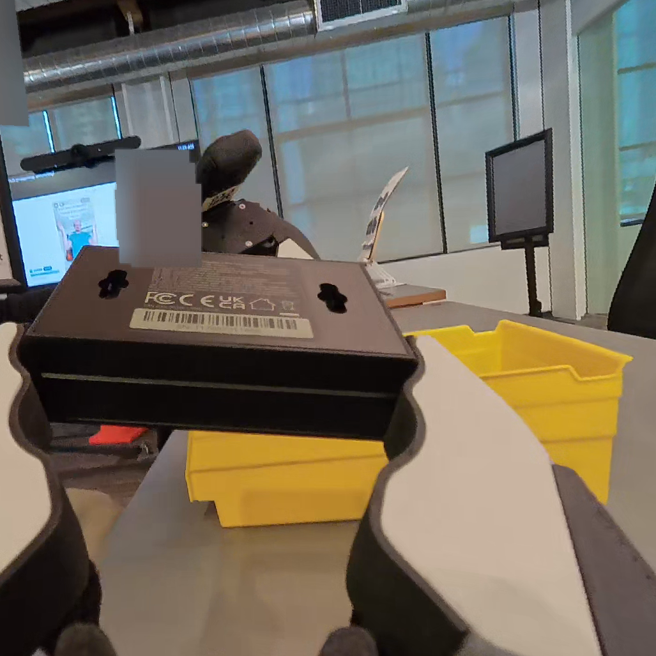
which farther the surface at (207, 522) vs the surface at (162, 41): The surface at (162, 41)
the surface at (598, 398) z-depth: 0.357m
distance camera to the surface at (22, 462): 0.072m
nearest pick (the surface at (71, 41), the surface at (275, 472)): The surface at (275, 472)
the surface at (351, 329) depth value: 0.121m
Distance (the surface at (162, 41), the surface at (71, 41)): 0.837m
